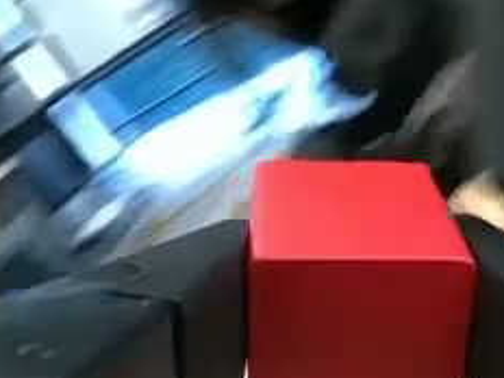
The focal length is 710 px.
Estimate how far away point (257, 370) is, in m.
0.092
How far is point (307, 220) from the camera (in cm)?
9.7
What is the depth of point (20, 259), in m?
3.433
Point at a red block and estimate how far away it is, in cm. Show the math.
Location: (363, 266)
Opposite edges: (250, 297), (472, 297)
Size in the image = 472 - 250 = 222 px
Physical size: about 2.8 cm
Distance from the camera = focal length * physical size / size in the image = 710 * 2.8 / 222 = 9.0 cm
